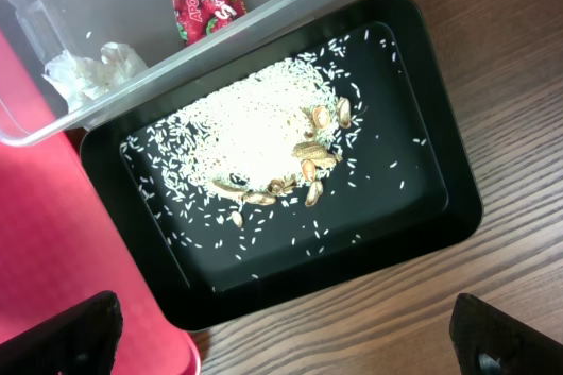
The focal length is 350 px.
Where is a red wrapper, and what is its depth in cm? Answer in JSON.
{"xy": [207, 10], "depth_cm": 25.9}
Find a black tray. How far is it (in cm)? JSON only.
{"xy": [412, 220], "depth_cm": 29.4}
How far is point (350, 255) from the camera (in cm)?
30.1
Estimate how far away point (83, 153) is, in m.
0.265
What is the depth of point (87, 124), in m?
0.261
